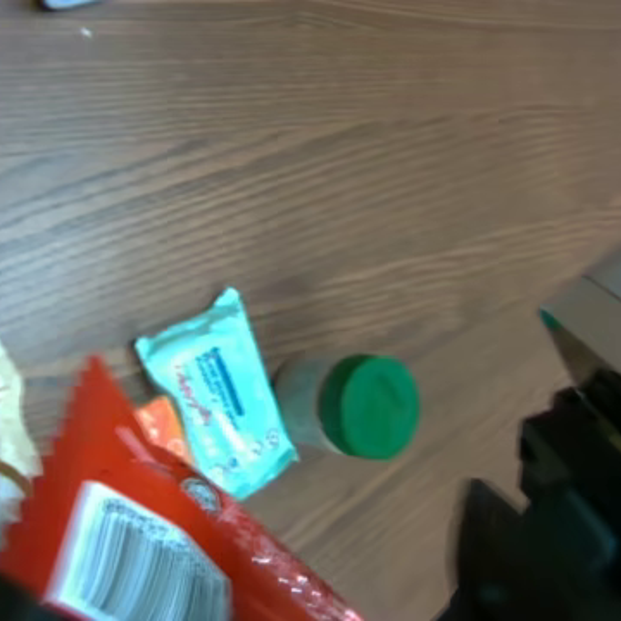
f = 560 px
A box must be placed so both the jar and the snack packet at (202, 361) are to its right in the image. Which one should it sit just beside, the snack packet at (202, 361) or the jar? the snack packet
With only leftward moves allowed in the camera's view, which of the jar or the snack packet at (202, 361) should be moved to close the gap between them? the jar
